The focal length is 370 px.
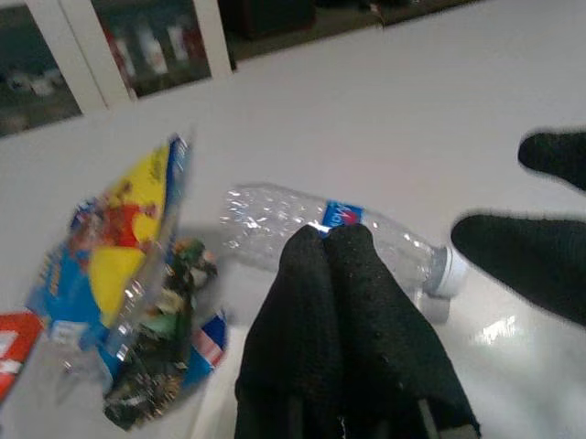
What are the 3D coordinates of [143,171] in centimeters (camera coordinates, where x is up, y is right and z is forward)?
(3.0, -8.7, 20.6)

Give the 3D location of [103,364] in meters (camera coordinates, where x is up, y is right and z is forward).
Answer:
(-0.071, -0.098, 0.184)

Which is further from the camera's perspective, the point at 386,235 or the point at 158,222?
the point at 386,235

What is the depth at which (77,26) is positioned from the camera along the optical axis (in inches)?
30.88

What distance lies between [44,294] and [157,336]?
0.235 ft

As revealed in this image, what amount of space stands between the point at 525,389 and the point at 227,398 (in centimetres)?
15.9

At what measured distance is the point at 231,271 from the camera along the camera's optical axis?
0.925 feet

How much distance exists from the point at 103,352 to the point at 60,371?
3.05 inches

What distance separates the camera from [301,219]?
266mm

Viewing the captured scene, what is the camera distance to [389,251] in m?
0.254

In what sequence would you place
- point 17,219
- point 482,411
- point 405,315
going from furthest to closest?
point 17,219
point 482,411
point 405,315

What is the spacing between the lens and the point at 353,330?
0.063 metres

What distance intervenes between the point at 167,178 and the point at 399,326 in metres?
0.168

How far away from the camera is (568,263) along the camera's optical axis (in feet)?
0.320

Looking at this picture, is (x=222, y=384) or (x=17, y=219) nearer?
(x=222, y=384)

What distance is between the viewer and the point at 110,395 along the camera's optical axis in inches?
7.51

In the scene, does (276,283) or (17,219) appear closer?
(276,283)

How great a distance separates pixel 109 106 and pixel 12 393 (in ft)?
2.715

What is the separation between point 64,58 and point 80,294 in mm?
831

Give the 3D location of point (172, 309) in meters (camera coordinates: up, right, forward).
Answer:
(-0.052, -0.076, 0.225)

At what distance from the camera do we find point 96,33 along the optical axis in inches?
31.83

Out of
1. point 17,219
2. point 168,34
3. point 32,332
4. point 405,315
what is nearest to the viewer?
point 405,315

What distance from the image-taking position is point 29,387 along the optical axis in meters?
0.228
